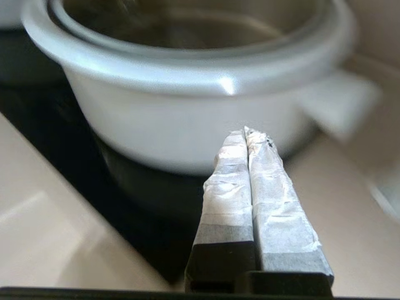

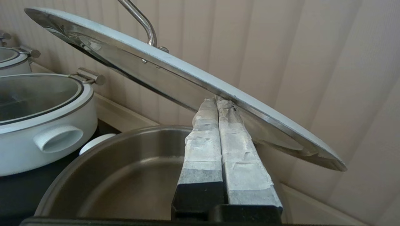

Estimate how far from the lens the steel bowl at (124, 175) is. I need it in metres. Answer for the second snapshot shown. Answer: Maybe 0.385 meters.
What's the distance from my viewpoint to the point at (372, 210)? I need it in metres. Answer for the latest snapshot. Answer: Its depth is about 0.339 meters.
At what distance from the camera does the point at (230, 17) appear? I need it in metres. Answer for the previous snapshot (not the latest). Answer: The depth is 0.426 meters.
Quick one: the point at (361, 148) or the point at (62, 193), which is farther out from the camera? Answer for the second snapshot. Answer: The farther one is the point at (361, 148).
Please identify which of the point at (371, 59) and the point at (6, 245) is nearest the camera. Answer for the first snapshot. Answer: The point at (6, 245) is closest.
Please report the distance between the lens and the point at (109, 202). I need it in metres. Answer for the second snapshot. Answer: 0.345 meters from the camera.
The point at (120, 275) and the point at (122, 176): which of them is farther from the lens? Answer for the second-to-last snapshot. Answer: The point at (122, 176) is the more distant one.
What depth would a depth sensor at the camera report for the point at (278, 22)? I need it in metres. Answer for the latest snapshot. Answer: The point at (278, 22) sits about 0.330 meters away.
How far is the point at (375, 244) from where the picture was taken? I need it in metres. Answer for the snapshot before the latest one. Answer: Maybe 0.234 meters.
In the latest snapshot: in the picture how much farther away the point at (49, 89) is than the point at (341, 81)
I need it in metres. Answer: Around 0.269 meters, I think.
